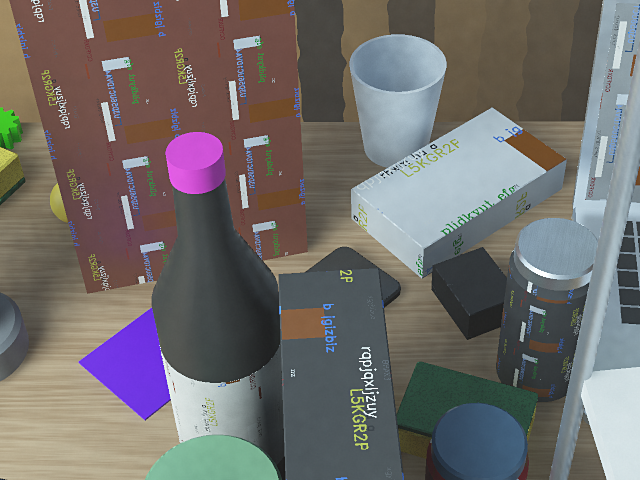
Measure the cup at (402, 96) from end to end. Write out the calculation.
Actual span ≈ 10.4 cm
Opposite edges: (392, 35), (413, 152)
Span in the image = sqrt((413 - 392)^2 + (152 - 35)^2) = 119 px
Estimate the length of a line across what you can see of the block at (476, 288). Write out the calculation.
Actual span ≈ 5.3 cm
Opposite edges: (446, 310), (501, 271)
Span in the image = sqrt((501 - 446)^2 + (310 - 271)^2) = 67 px
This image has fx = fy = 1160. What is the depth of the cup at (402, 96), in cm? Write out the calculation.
Distance = focal length * actual span / span in the image = 1160 * 10.4 / 119 = 101.4 cm
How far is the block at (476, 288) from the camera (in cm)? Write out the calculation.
Distance = focal length * actual span / span in the image = 1160 * 5.3 / 67 = 91.8 cm
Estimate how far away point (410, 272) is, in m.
0.949
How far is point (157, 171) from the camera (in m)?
0.867
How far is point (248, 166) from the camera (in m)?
0.884
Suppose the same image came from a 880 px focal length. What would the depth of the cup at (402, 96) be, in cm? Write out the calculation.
Distance = focal length * actual span / span in the image = 880 * 10.4 / 119 = 76.9 cm
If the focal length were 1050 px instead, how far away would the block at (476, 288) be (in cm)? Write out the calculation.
Distance = focal length * actual span / span in the image = 1050 * 5.3 / 67 = 83.1 cm
